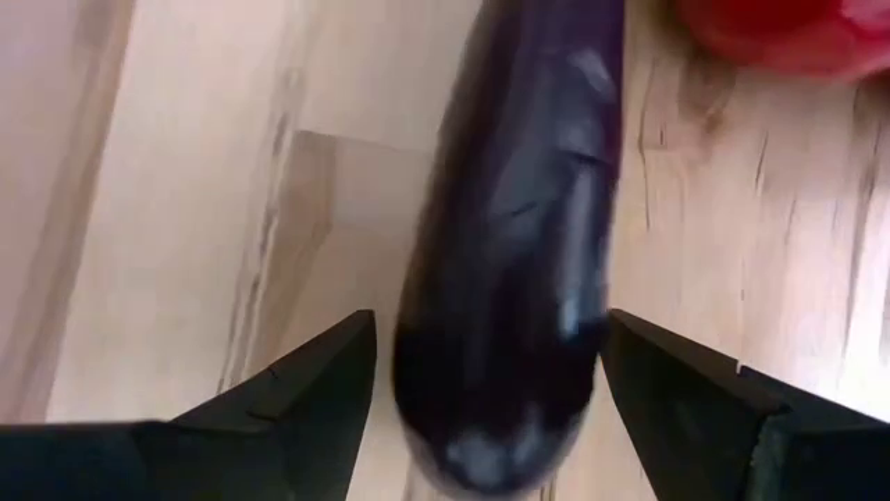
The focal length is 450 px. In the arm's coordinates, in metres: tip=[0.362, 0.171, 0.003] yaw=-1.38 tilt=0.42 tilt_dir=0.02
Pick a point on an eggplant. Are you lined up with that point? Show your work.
Eggplant: pixel (509, 266)
Going straight down, the gripper lands at: (497, 328)
Error right in the picture: about 0.001 m
Error up in the picture: about 0.015 m
Picture right, in the arm's axes = (cos(yaw), sin(yaw)) = (cos(-1.38), sin(-1.38)) = (0.190, -0.982)
Picture up, in the arm's axes = (-sin(yaw), cos(yaw)) = (0.982, 0.190)
Move = error right * picture right + error up * picture up = 0.001 * (0.190, -0.982) + 0.015 * (0.982, 0.190) = (0.015, 0.002) m
New position = tip + move = (0.362, 0.171) + (0.015, 0.002) = (0.377, 0.173) m
Length of the move = sqrt(0.015^2 + 0.002^2) = 0.015 m
Lined up (within 0.02 m)? 0.015 < 0.02, so yes
